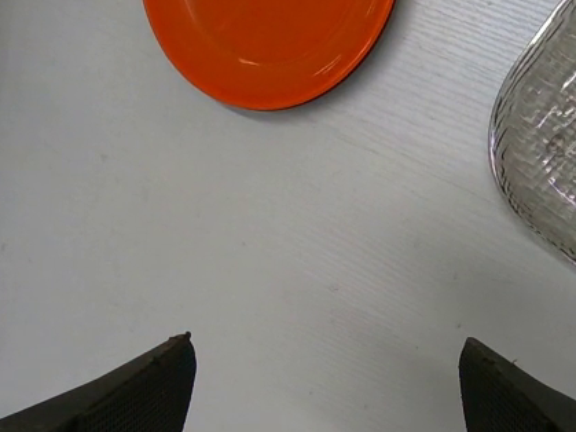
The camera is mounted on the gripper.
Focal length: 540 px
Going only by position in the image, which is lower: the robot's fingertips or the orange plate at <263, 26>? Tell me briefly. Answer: In the image, the robot's fingertips appear lower than the orange plate at <263, 26>.
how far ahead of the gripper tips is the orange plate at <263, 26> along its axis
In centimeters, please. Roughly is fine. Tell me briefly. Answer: About 22 cm, forward only.
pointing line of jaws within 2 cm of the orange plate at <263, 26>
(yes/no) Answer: no
